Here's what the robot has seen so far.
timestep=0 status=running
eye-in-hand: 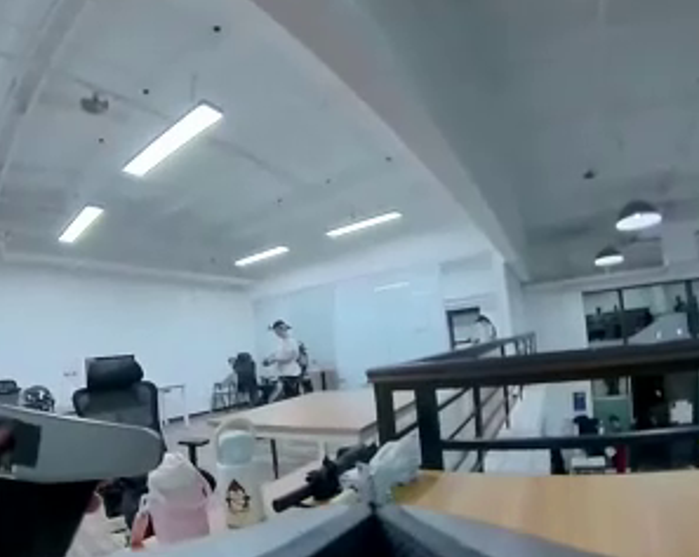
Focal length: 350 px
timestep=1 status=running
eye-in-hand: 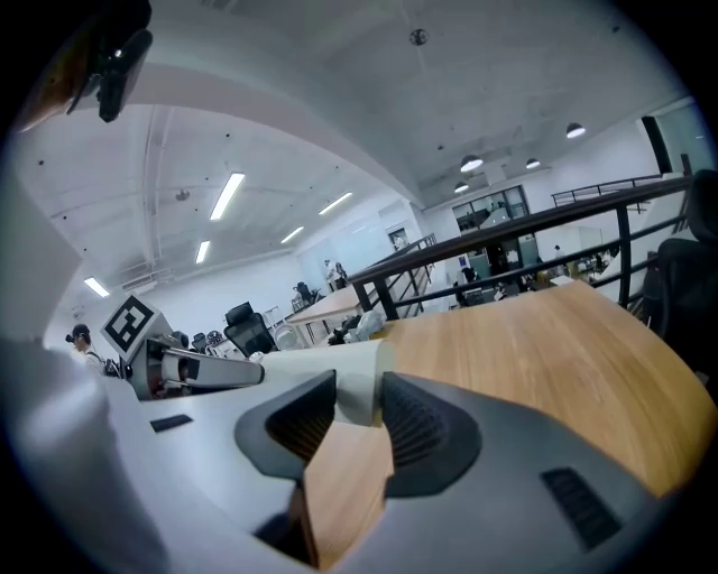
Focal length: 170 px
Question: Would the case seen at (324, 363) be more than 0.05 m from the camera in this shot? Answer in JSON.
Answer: {"estimate": true}

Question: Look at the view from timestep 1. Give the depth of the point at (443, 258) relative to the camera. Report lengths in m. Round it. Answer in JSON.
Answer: {"estimate_m": 0.7}

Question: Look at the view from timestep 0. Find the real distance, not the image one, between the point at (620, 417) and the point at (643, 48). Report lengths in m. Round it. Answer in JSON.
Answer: {"estimate_m": 6.0}

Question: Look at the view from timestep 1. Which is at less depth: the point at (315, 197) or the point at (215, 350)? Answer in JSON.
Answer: {"estimate": "point at (215, 350)"}

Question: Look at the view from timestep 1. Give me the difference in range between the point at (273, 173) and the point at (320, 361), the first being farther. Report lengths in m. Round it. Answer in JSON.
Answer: {"estimate_m": 2.9}

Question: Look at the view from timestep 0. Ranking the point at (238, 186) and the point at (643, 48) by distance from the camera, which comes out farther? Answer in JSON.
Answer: {"estimate": "point at (238, 186)"}

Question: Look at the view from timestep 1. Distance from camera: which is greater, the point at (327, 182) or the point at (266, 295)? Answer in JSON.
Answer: {"estimate": "point at (266, 295)"}

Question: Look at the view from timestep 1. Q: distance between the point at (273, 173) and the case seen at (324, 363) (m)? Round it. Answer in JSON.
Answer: {"estimate_m": 4.3}

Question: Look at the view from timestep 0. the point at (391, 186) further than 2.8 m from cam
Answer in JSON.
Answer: {"estimate": true}

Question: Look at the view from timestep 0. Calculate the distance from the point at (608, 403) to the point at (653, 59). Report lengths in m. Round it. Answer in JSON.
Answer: {"estimate_m": 5.7}

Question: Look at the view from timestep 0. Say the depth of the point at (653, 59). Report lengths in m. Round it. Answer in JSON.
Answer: {"estimate_m": 2.3}

